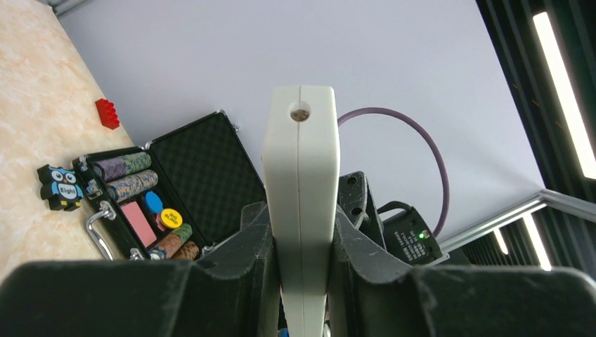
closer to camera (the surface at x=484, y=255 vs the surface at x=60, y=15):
surface at x=60, y=15
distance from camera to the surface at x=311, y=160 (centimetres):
7.5
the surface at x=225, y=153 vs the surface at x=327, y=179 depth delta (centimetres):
70.7
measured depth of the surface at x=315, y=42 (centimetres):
77.9
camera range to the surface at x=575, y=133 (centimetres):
202.2
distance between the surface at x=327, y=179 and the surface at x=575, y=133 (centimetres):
268.0
